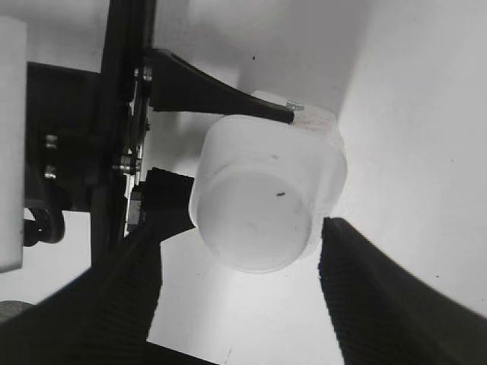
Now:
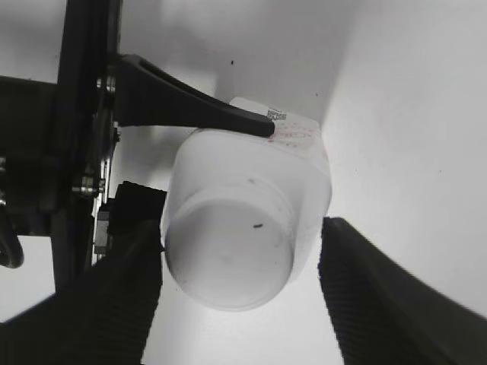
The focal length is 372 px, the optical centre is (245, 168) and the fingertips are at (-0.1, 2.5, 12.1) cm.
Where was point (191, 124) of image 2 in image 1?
[217, 111]
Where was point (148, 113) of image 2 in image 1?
[180, 100]
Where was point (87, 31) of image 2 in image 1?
[127, 26]
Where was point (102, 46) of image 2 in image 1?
[139, 40]
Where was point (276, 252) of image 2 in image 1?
[296, 218]
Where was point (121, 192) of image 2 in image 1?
[150, 177]
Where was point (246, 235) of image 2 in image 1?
[269, 203]
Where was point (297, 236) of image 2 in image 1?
[315, 209]
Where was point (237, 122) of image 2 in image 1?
[260, 109]
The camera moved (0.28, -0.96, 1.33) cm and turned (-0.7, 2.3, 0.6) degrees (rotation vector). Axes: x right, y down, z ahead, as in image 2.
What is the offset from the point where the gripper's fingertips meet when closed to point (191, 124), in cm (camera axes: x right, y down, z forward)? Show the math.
Match in image 1: (217, 111)
Lens distortion: small
Corrected for the turn = (217, 111) rotated by (0.7, -2.3, -0.6) degrees = (201, 106)
Parallax in y = 106 - 124 = -18 px
Pixels from centre = 106 - 168 = -62 px
Depth = (focal length · move down - pixels from centre · move ahead) / parallax = (372 · (-0.96) - (-62) · 1.33) / (-18) = (-357.12 - (-82.46)) / (-18) = -274.66 / (-18) = 15.3 cm
Right of the camera = (x - centre x) · depth / focal length = (191 - 245) · 15.3 / 372 = -2.2 cm
Down from the camera = (y - centre y) · depth / focal length = (124 - 168) · 15.3 / 372 = -1.8 cm
Offset = (right, down, depth) - fingertips = (-2.2, -1.8, 15.3) - (-0.1, 2.5, 12.1) = (-2.1, -4.3, 3.2) cm
Between the fingers? no
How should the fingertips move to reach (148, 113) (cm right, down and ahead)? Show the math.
Match in image 1: (180, 100)
Lens distortion: small
Corrected for the turn = (180, 100) rotated by (0.7, -2.3, -0.6) degrees = (164, 96)
Parallax in y = 96 - 113 = -17 px
Pixels from centre = 96 - 168 = -72 px
Depth = (focal length · move down - pixels from centre · move ahead) / parallax = (372 · (-0.96) - (-72) · 1.33) / (-17) = (-357.12 - (-95.76)) / (-17) = -261.36 / (-17) = 15.4 cm
Right of the camera = (x - centre x) · depth / focal length = (148 - 245) · 15.4 / 372 = -4.0 cm
Down from the camera = (y - centre y) · depth / focal length = (113 - 168) · 15.4 / 372 = -2.3 cm
Offset = (right, down, depth) - fingertips = (-4.0, -2.3, 15.4) - (-0.1, 2.5, 12.1) = (-3.9, -4.8, 3.3) cm
Between the fingers? no
